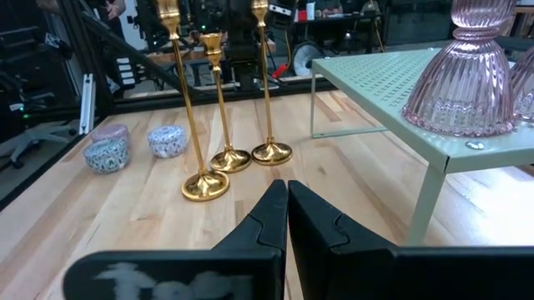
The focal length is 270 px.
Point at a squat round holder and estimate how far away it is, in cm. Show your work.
Location: (106, 154)
Edge pixels: (103, 140), (111, 172)
Size in pixels = √((111 − 103)² + (172 − 140)²) = 33 px
Physical size ≈ 5.5 cm
Depth = focal length × physical size ÷ size in pixels = 270 × 5.5 ÷ 33 = 45.0 cm
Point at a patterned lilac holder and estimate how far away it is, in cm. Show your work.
Location: (113, 130)
Edge pixels: (93, 131), (129, 136)
Size in pixels = √((129 − 93)² + (136 − 131)²) = 36 px
Physical size ≈ 6.4 cm
Depth = focal length × physical size ÷ size in pixels = 270 × 6.4 ÷ 36 = 48.0 cm
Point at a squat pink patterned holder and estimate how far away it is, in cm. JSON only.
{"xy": [460, 101], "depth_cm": 17.3}
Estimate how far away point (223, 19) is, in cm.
49.0
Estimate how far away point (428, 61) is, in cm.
37.4
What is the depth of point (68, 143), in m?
0.548
